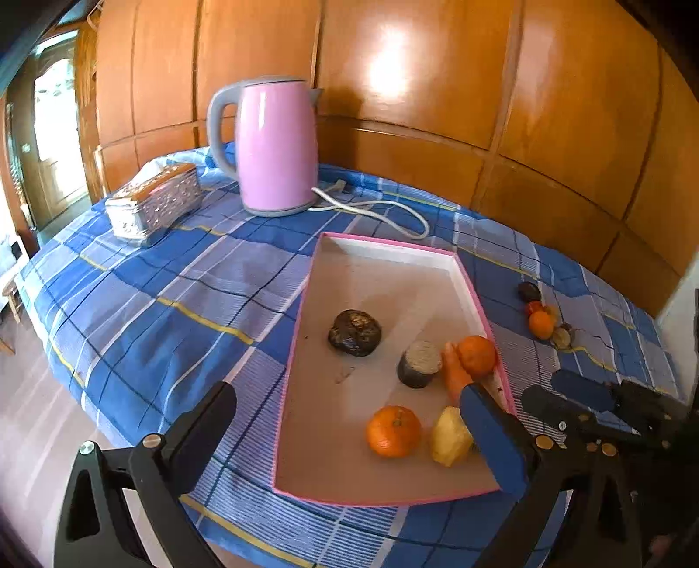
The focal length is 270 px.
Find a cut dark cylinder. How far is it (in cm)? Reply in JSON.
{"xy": [420, 364], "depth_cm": 21.4}
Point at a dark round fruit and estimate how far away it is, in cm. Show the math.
Position in the image: (354, 332)
Edges: (332, 323), (379, 342)
Apparent size = sqrt((379 - 332)^2 + (342 - 323)^2) = 51 px
Real size ≈ 4.6 cm
Distance = focal length * real size / apparent size = 270 * 4.6 / 51 = 24.4 cm
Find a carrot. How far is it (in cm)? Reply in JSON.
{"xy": [455, 376], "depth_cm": 21.6}
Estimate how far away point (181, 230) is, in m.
0.396
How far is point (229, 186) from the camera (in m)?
0.539
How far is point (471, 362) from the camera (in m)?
0.222
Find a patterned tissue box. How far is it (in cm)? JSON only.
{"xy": [152, 203], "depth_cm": 33.7}
